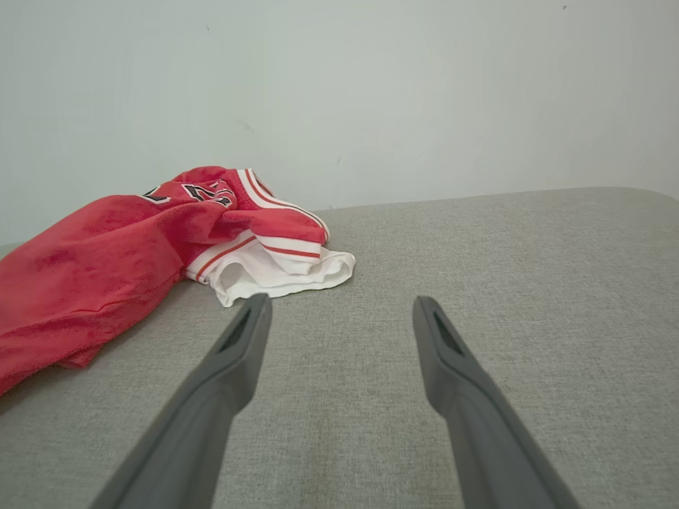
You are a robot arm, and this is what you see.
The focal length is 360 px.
The Euclidean distance from the garment near (100, 276) to the spot at (280, 231) measures 130 mm.
Weighing the spot at (72, 262) against the spot at (635, 131) for camera distance, the nearer is the spot at (72, 262).
The garment near (100, 276) has a depth from the camera of 248 mm.
